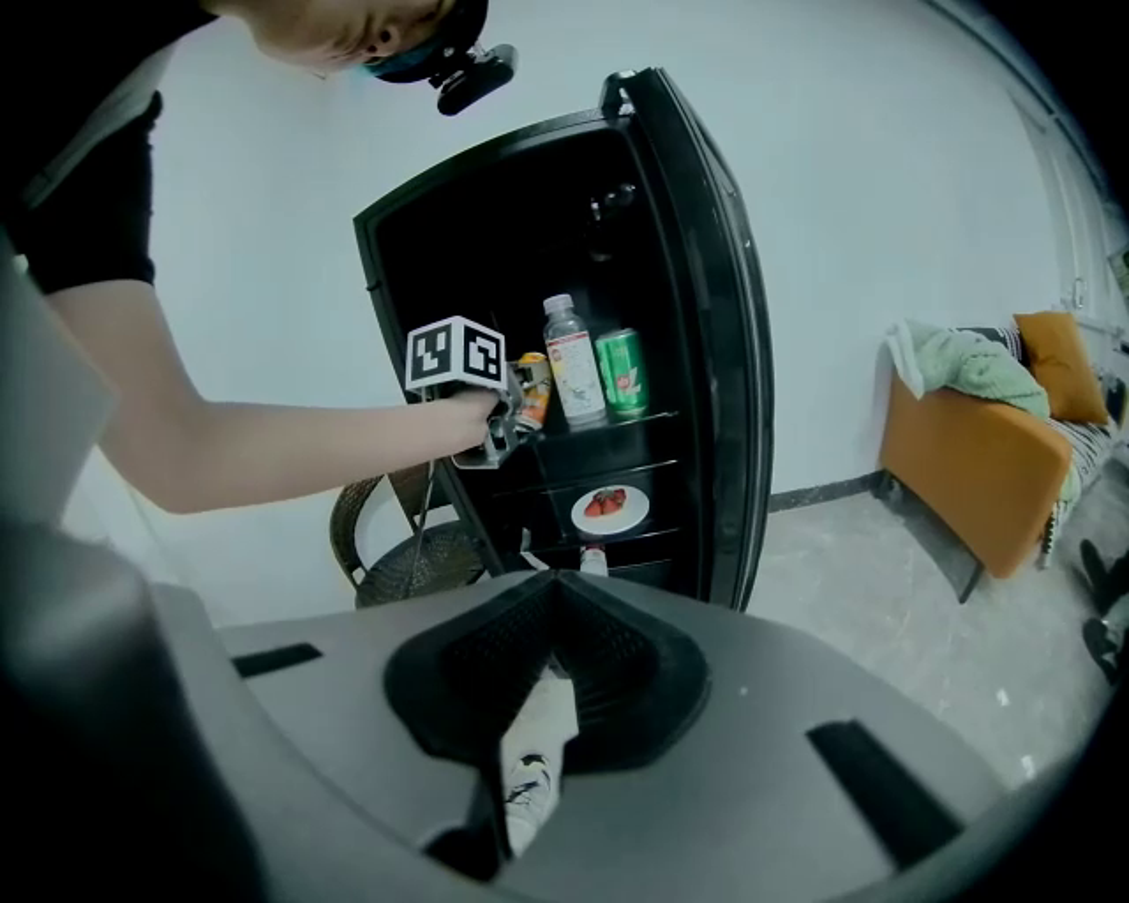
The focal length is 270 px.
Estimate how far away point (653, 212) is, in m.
0.211
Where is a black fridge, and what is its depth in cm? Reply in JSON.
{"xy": [618, 208], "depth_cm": 24.4}
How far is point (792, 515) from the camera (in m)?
0.830
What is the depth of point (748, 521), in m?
0.274
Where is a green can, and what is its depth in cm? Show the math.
Pixel: (618, 350)
Endpoints: (615, 332), (632, 416)
Size in the image = √((632 - 615)² + (416 - 332)²) = 86 px
Actual size ≈ 11.5 cm
Depth = focal length · actual size / size in the image = 270 · 11.5 / 86 = 36.1 cm
